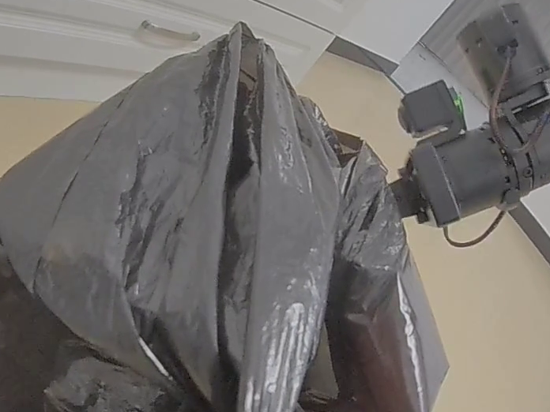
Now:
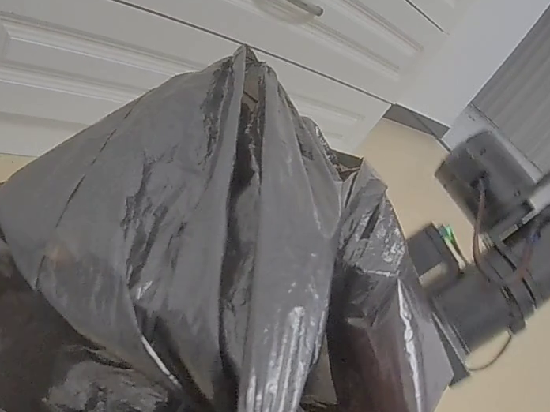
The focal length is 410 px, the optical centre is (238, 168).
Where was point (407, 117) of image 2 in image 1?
[353, 53]
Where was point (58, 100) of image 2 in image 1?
[3, 35]
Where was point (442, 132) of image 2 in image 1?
[391, 69]
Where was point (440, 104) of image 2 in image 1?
[387, 41]
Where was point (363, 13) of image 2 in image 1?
out of view
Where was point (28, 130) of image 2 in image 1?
out of view
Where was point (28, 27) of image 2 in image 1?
out of view
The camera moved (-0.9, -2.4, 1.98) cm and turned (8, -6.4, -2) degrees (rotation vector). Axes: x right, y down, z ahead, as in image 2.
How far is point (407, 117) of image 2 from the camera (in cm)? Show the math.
In image 1: (353, 53)
Lens distortion: too large to triangulate
Depth by eye ≈ 203.6 cm
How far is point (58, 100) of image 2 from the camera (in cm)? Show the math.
In image 1: (3, 35)
Lens distortion: too large to triangulate
Depth by eye ≈ 50.7 cm
